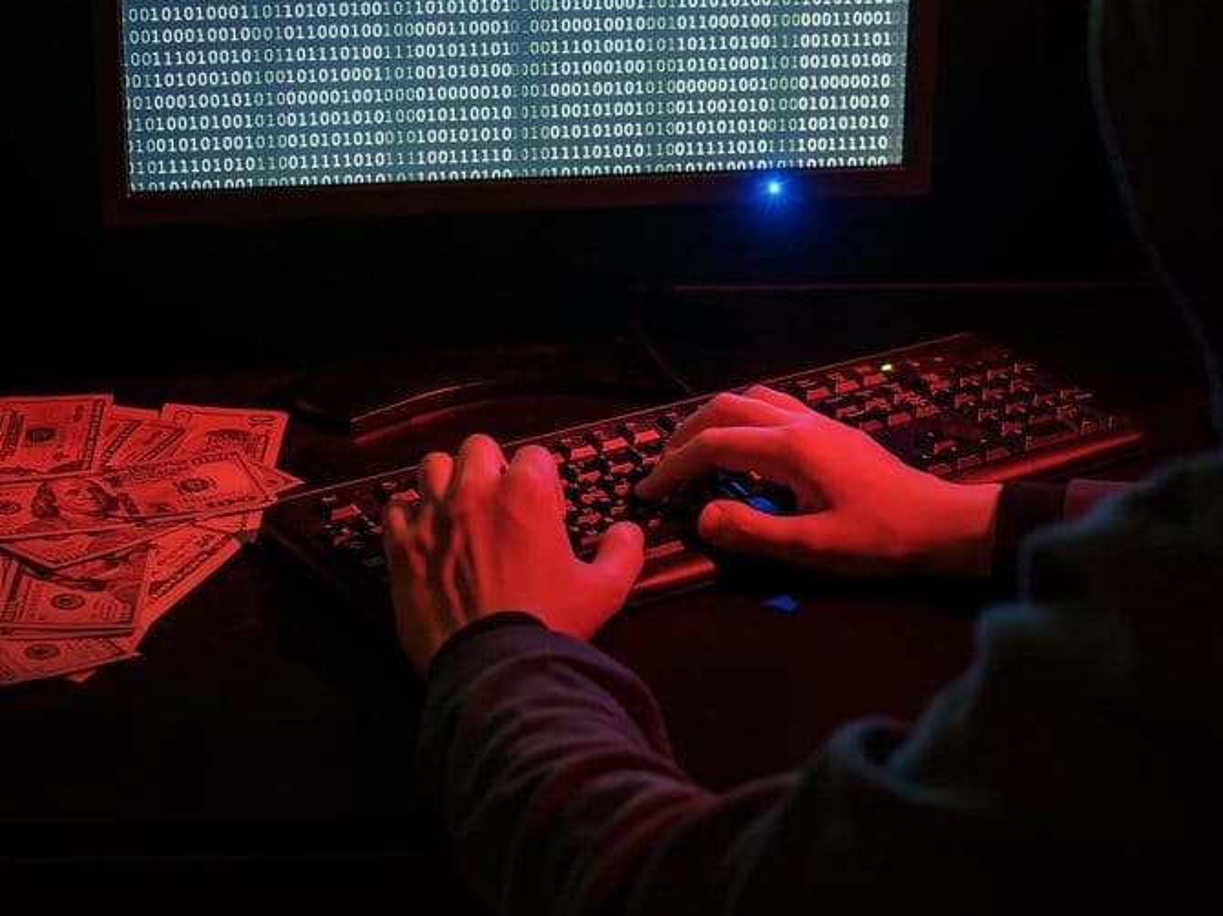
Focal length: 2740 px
Can you estimate how long the keyboard at (864, 393) is?
Answer:
About 0.43 m
Give the true size of the monitor stand at (464, 380) along its longest axis.
Answer:
About 0.23 m
